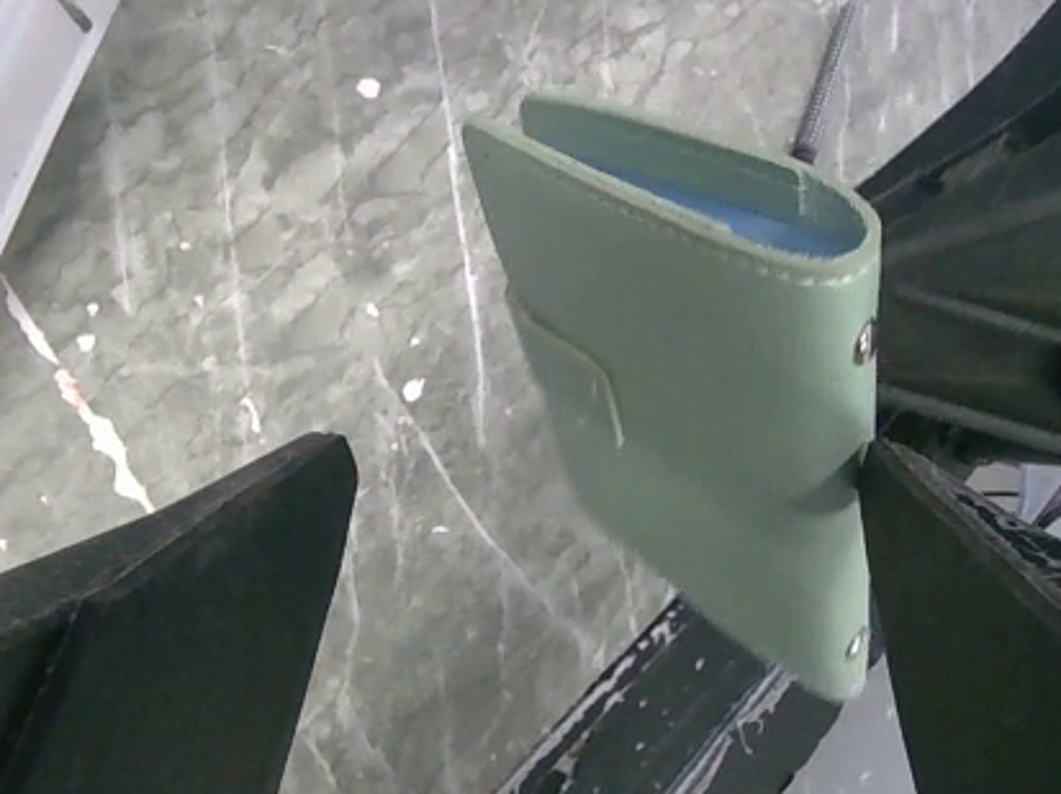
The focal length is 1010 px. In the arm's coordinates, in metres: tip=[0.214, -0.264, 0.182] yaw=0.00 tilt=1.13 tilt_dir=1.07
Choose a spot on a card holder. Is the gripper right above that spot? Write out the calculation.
Card holder: at (692, 278)
Spot straight below the gripper: (203, 427)
Offset right in the image ≈ -0.007 m, ignoring height (the point only appears right of the landing spot because of the viewpoint)
Offset up in the image ≈ 0.026 m
Image right, in the arm's axes = (cos(yaw), sin(yaw)) = (cos(0.00), sin(0.00)) = (1.000, 0.000)
Image up, in the arm's axes = (-sin(yaw), cos(yaw)) = (0.000, 1.000)
Move = offset right × image right + offset up × image up = -0.007 × (1.000, 0.000) + 0.026 × (0.000, 1.000) = (-0.007, 0.026) m
New position = tip + move = (0.214, -0.264) + (-0.007, 0.026) = (0.207, -0.238) m
Distance to move = √((-0.007)² + 0.026²) = 0.027 m
Lined up (within 0.02 m)? 0.027 ≥ 0.02, so no
